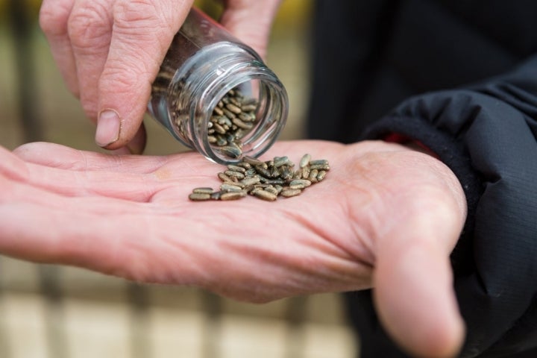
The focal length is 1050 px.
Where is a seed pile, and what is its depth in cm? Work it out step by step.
Position in the image: (265, 179)
Edge pixels: (189, 195), (329, 168)
Size in the image = √((329 − 189)² + (195 − 168)²) = 143 px
True size ≈ 5.8 cm
Distance = focal length × true size ÷ size in the image = 1050 × 5.8 ÷ 143 = 42.6 cm
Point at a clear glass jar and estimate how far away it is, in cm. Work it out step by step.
Position in the image: (213, 82)
Edge pixels: (174, 37), (262, 152)
Size in the image = √((262 − 174)² + (152 − 37)²) = 145 px
True size ≈ 6.1 cm
Distance = focal length × true size ÷ size in the image = 1050 × 6.1 ÷ 145 = 44.2 cm
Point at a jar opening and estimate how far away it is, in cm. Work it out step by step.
Position in the image: (242, 118)
Edge pixels: (202, 151), (282, 85)
Size in the image = √((282 − 202)² + (151 − 85)²) = 104 px
True size ≈ 4.5 cm
Distance = focal length × true size ÷ size in the image = 1050 × 4.5 ÷ 104 = 45.4 cm
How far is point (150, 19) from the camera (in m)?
0.42
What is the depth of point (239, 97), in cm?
46.5
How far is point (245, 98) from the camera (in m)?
0.47
